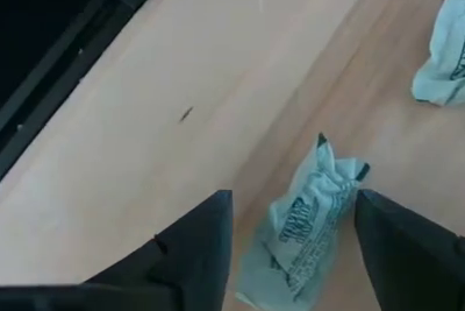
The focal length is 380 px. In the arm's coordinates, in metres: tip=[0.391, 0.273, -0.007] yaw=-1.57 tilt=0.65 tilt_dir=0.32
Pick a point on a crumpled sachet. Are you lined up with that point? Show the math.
Crumpled sachet: at (303, 228)
Going straight down, the gripper lands at: (303, 209)
Offset right in the image ≈ 0.002 m
Offset up in the image ≈ -0.005 m
Image right, in the arm's axes = (cos(yaw), sin(yaw)) = (cos(-1.57), sin(-1.57)) = (0.001, -1.000)
Image up, in the arm's axes = (-sin(yaw), cos(yaw)) = (1.000, 0.001)
Move = offset right * image right + offset up * image up = 0.002 * (0.001, -1.000) + (-0.005) * (1.000, 0.001) = (-0.005, -0.002) m
New position = tip + move = (0.391, 0.273) + (-0.005, -0.002) = (0.386, 0.271) m
Length of the move = sqrt((-0.005)^2 + (-0.002)^2) = 0.005 m
Lined up (within 0.02 m)? 0.005 < 0.02, so yes
